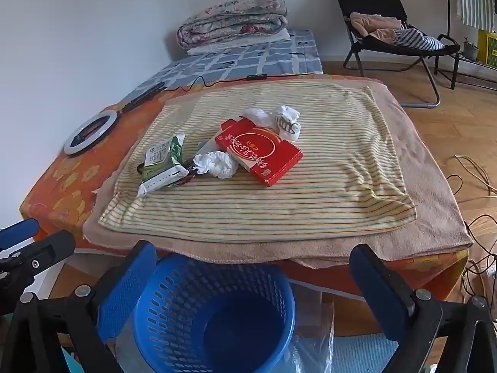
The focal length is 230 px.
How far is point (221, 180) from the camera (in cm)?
38.3
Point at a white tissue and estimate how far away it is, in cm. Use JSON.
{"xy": [218, 163], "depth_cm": 37.7}
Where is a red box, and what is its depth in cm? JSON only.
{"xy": [258, 149], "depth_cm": 36.9}
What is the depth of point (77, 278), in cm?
62.3
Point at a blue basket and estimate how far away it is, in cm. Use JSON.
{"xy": [212, 327], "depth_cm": 47.0}
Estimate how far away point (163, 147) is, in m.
0.42
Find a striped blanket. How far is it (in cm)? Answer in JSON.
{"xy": [347, 187], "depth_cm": 32.7}
